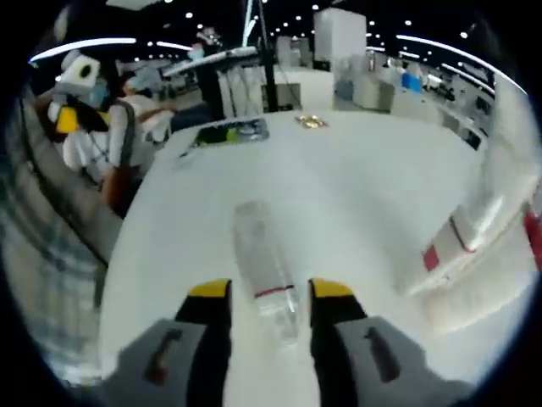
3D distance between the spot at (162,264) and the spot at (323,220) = 0.170 metres.
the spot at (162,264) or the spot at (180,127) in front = The spot at (162,264).
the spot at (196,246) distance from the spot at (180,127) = 1.376 metres.
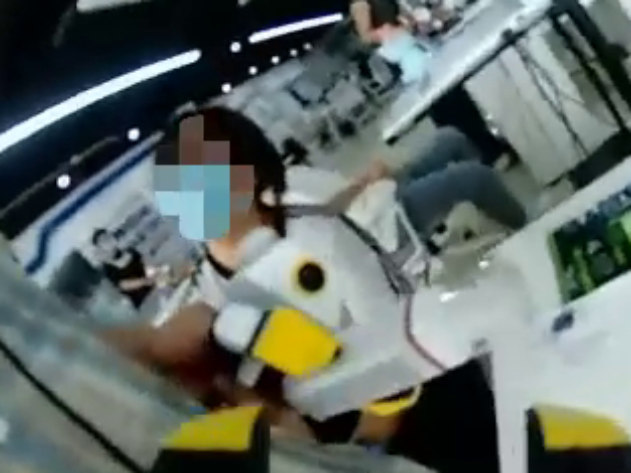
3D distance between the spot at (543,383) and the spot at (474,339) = 0.175 metres.
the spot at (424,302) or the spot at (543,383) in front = The spot at (424,302).
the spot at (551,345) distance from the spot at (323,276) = 0.186 metres.
